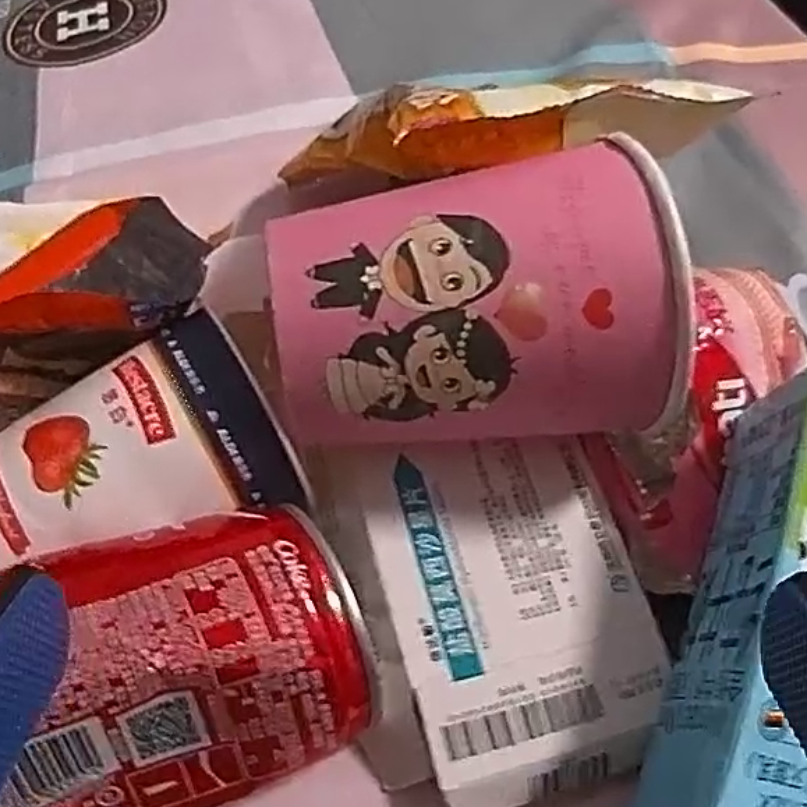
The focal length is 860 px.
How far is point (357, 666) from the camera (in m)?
0.15
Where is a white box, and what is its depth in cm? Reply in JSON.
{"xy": [516, 625], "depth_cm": 18.8}
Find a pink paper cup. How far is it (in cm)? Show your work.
Location: (474, 304)
Edges: (279, 355), (693, 272)
Apparent span = √((693 − 279)² + (355 − 272)²) = 422 px
Physical span ≈ 8.7 cm
Depth = focal length × physical span / apparent span = 860 × 8.7 / 422 = 17.7 cm
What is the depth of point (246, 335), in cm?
19.6
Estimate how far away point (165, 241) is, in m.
0.20
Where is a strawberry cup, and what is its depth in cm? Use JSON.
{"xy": [42, 499], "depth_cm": 17.2}
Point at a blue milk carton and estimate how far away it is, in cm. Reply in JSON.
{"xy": [722, 740], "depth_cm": 14.5}
